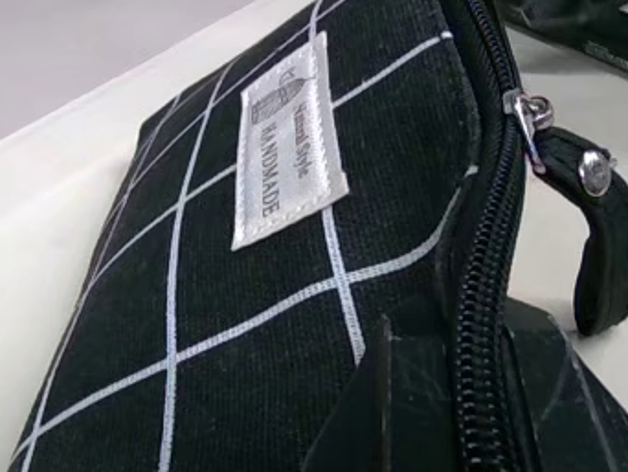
how far between the spot at pixel (54, 52) and the spot at pixel (147, 65)
Report lengths in inches.
=> 2.7
What's the as-the-crow-flies distance from the spot at pixel (338, 48) to the spot at pixel (250, 346)? Report lengths in inches.
=> 2.9
What is the distance between the camera and the spot at pixel (54, 52)? Report lengths in inches.
=> 16.0
Compute the depth of the spot at pixel (500, 258) in camera coordinates. Report lengths in inches.
=> 3.4
Work out how much farther the spot at pixel (142, 232) lies from the camera than the spot at pixel (412, 74) does. Report lengths in inches.
=> 2.1
What is the distance between the camera and the spot at pixel (338, 48)? Report lengths in inches.
=> 6.5
From the viewpoint of this shot, is the spot at pixel (250, 346) under 2.8 inches away?
=> No.
What is the true 3D distance from the spot at pixel (142, 232) to the spot at pixel (500, 258)? Report lengths in inches.
=> 4.8
